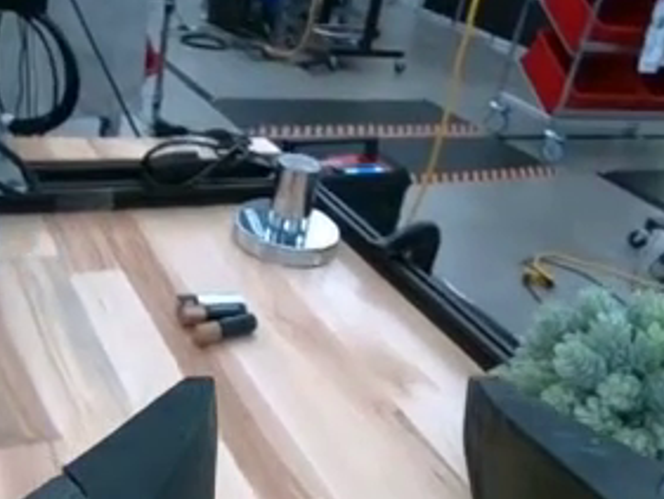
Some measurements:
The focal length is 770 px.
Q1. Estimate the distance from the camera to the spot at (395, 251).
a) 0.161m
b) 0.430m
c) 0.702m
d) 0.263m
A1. c)

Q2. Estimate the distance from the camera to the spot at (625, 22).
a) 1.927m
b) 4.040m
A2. b)

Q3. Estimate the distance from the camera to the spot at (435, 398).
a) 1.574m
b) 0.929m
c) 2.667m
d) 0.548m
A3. d)

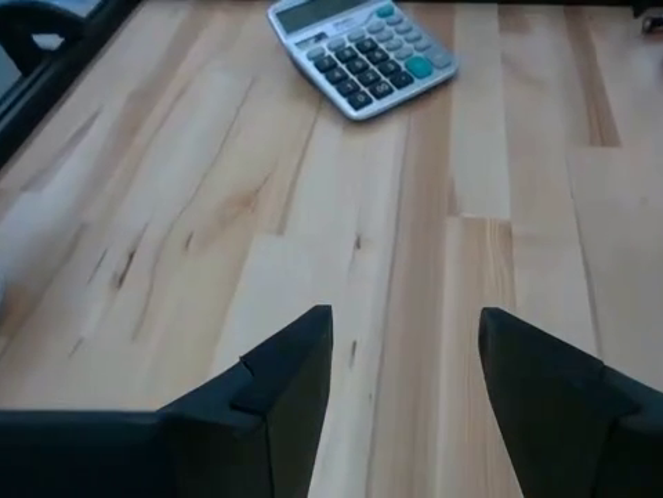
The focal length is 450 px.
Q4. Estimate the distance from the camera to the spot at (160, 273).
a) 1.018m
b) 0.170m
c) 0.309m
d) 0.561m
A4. c)

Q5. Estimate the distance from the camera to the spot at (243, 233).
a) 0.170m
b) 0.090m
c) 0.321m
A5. c)

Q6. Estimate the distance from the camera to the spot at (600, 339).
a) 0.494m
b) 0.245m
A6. b)

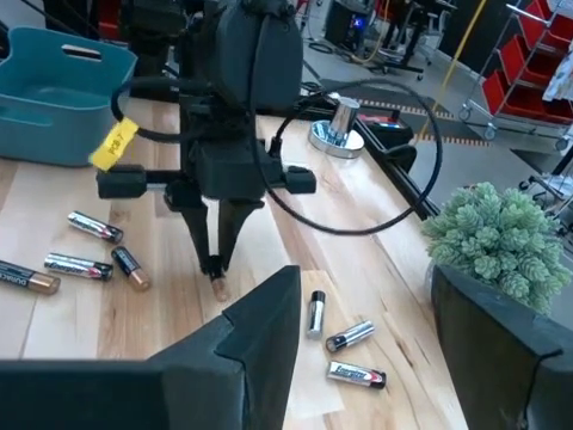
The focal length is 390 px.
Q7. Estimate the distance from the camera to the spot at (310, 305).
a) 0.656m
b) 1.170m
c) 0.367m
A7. c)

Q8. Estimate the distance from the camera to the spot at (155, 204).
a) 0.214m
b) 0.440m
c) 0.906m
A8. b)

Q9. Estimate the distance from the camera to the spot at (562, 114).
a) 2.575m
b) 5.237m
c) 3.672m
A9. c)

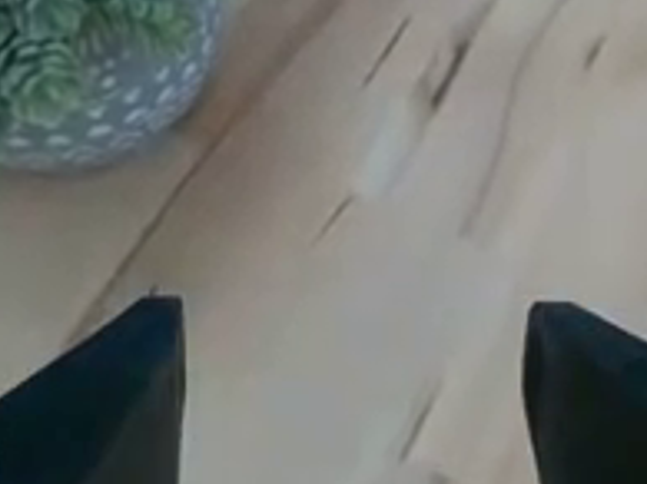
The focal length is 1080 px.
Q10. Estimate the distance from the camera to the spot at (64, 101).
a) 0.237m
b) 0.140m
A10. a)

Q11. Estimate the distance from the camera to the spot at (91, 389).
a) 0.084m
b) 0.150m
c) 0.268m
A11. a)

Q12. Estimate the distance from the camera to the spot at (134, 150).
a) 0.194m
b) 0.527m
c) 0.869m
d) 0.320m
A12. d)

